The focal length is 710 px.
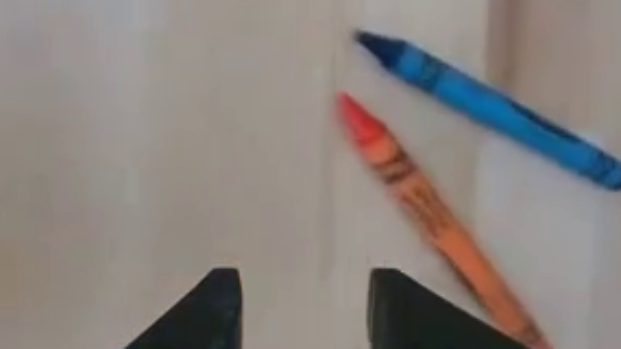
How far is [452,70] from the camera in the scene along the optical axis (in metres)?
0.178

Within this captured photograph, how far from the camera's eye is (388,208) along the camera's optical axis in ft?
0.583

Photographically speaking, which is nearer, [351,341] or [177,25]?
[177,25]

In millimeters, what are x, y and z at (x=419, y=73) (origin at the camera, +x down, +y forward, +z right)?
(-24, 174, 26)

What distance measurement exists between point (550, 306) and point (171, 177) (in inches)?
4.51

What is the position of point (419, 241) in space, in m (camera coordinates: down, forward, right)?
(0.017, 0.182, 0.027)

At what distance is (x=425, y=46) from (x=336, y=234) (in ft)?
0.171

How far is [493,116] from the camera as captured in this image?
18.3cm

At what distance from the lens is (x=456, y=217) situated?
187 mm

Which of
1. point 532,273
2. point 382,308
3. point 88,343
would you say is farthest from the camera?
point 532,273

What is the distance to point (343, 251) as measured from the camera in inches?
6.81

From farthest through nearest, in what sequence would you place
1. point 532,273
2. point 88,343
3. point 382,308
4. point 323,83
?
point 532,273, point 323,83, point 88,343, point 382,308

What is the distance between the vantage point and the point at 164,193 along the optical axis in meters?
0.153

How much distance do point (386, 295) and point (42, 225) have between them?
8.1 cm

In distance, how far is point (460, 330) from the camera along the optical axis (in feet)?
0.272

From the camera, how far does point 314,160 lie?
6.63 inches

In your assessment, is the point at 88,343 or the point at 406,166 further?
the point at 406,166

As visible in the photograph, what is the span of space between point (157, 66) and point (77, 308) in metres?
0.055

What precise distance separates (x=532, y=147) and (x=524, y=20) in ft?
0.110

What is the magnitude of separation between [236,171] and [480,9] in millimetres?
78

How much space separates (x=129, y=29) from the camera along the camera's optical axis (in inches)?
5.82

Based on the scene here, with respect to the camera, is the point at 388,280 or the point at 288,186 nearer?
the point at 388,280

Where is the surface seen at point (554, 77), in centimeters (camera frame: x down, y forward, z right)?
(-2.6, 19.8, 6.6)
